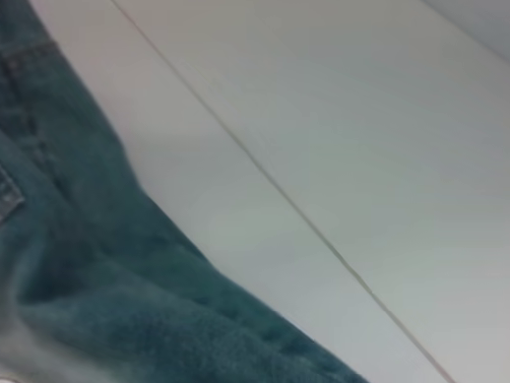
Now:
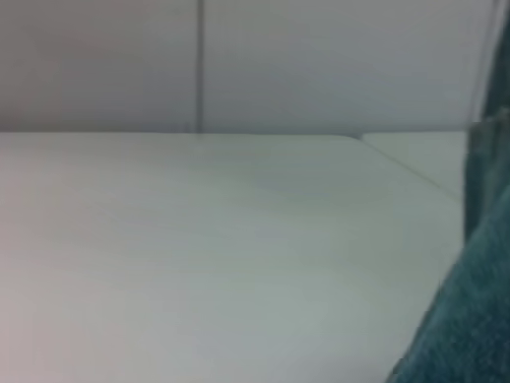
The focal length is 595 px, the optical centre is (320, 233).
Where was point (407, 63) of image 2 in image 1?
out of view
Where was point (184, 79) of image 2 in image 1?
out of view
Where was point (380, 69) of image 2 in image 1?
out of view
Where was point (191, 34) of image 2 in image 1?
out of view
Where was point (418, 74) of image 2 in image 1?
out of view
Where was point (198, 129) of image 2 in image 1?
out of view
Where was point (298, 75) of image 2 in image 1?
out of view
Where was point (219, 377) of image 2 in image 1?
out of view
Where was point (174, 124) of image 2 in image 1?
out of view
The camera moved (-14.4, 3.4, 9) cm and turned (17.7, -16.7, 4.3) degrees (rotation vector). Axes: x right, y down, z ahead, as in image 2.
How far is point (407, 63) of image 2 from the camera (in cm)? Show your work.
In image 1: out of view, so can't triangulate
Depth ≈ 74.7 cm
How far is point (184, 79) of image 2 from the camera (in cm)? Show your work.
In image 1: out of view, so can't triangulate
Depth ≈ 65.2 cm
